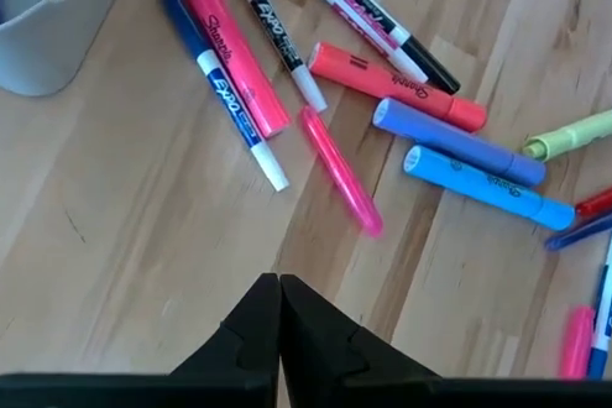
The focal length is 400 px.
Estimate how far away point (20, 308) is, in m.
0.208
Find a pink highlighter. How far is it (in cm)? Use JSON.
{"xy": [359, 198], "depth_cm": 23.9}
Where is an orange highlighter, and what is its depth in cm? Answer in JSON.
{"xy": [334, 63], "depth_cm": 23.6}
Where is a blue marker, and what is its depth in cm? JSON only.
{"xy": [193, 38], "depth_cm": 22.5}
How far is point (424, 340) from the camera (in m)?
0.250
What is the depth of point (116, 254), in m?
0.219
